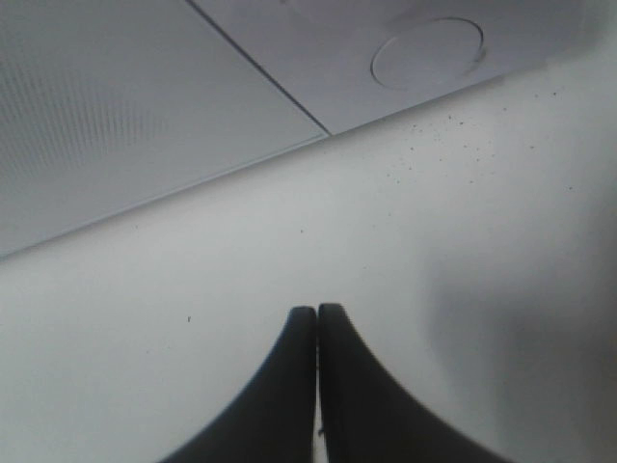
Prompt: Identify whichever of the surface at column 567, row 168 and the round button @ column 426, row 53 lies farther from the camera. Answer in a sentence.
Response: The farther one is the surface at column 567, row 168.

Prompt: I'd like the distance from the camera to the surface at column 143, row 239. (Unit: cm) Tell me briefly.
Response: Maybe 24.8 centimetres.

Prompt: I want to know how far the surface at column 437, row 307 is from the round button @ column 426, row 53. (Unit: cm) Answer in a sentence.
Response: I get 9.3 centimetres.

